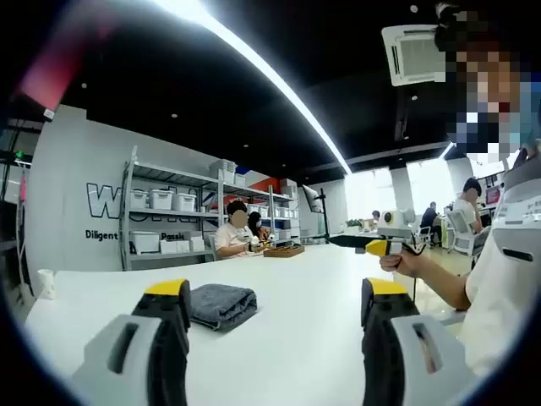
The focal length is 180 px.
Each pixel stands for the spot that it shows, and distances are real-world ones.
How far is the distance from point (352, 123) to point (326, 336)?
4239 millimetres

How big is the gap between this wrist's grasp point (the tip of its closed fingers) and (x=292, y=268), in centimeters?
90.2

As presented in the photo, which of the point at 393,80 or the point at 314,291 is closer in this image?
the point at 314,291

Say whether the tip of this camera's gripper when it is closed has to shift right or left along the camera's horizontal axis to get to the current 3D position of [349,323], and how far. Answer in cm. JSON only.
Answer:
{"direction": "right", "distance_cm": 16.9}

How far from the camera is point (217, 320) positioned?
311mm

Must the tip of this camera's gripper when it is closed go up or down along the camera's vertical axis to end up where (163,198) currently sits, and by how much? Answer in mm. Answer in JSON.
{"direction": "up", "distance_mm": 110}

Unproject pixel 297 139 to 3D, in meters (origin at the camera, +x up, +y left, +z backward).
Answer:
(1.501, -0.582, -4.051)

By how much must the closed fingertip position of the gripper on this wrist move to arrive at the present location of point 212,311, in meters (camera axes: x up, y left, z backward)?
(-0.189, 0.132, -0.200)

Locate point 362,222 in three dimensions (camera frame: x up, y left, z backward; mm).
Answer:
(-479, -2136, -3913)

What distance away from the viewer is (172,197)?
89.07 inches

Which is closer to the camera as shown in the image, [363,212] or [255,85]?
[255,85]

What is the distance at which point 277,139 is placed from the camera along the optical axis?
3968 millimetres

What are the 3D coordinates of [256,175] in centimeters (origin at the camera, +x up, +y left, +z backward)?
(84.7, 52.5, -545.7)

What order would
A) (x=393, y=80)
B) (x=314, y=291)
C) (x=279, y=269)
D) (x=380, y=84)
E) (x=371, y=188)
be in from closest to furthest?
(x=314, y=291) → (x=279, y=269) → (x=393, y=80) → (x=380, y=84) → (x=371, y=188)

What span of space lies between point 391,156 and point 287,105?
455.1 centimetres

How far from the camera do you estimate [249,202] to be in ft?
14.452

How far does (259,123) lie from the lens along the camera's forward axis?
324.1 cm

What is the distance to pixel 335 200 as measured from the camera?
6363mm

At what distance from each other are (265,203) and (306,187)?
96.27 inches

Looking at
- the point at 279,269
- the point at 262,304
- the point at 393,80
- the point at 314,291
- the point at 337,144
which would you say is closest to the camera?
the point at 262,304

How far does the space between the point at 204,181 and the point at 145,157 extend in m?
1.175

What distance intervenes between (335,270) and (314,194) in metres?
1.778

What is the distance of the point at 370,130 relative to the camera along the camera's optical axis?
12.525 ft

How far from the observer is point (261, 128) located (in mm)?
3437

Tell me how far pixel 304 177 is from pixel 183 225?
4.698m

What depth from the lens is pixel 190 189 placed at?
3.084m

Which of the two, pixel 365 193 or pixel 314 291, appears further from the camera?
pixel 365 193
